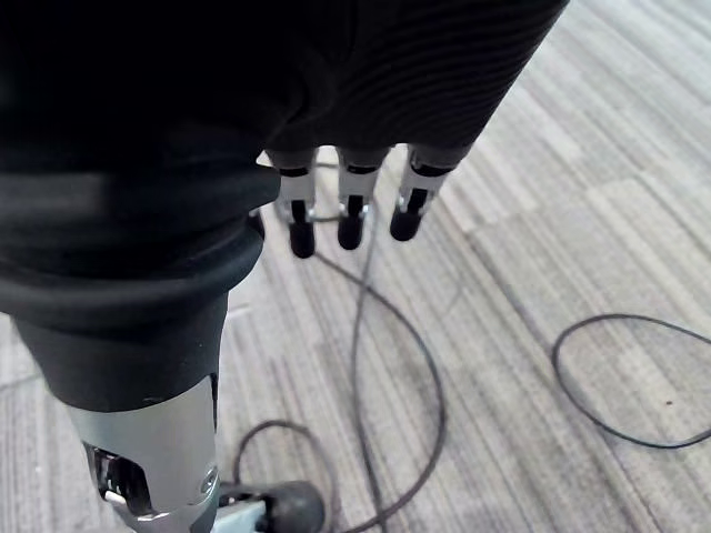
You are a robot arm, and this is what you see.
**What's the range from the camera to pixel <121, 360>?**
11.3cm

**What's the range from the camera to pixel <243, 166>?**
6.0cm

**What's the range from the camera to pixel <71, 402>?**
12.1cm

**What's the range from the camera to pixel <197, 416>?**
10.9cm

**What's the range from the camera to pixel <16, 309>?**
9.4cm

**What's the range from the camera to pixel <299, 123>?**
6.7cm

